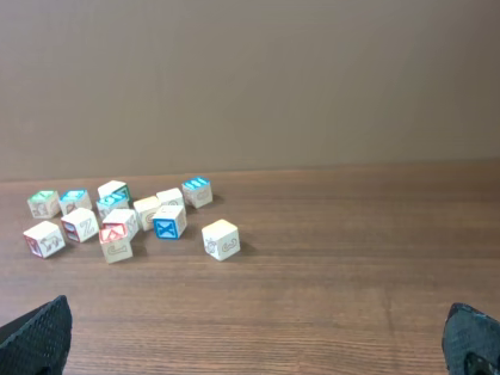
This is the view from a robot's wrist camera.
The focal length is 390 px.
A gripper heading camera-right to come level with the bird cube at [79, 221] halts here. Which error is this, stopped short or overshot?
Overshot

If this photo were rotated 90 degrees clockwise, would the bird cube at [79, 221] end up above or below the pale cube at [170, 217]?
Above

